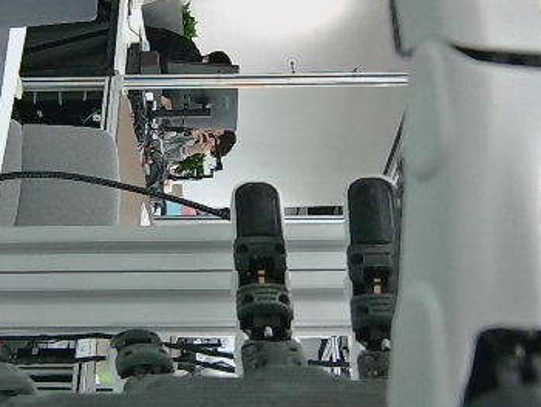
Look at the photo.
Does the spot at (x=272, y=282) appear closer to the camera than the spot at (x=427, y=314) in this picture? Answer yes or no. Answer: No.
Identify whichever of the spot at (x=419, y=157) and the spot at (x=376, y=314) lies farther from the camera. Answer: The spot at (x=376, y=314).
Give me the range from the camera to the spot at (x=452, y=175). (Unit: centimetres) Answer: 8.6 cm.
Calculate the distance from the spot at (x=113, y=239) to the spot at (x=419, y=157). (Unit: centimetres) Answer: 34.6 cm.
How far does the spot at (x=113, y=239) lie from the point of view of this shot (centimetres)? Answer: 41.7 cm.
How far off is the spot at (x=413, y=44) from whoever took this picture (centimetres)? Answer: 9.5 cm.
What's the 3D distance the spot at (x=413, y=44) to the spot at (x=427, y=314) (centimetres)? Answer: 3.5 cm.
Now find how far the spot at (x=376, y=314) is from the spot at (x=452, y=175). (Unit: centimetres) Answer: 13.7 cm.
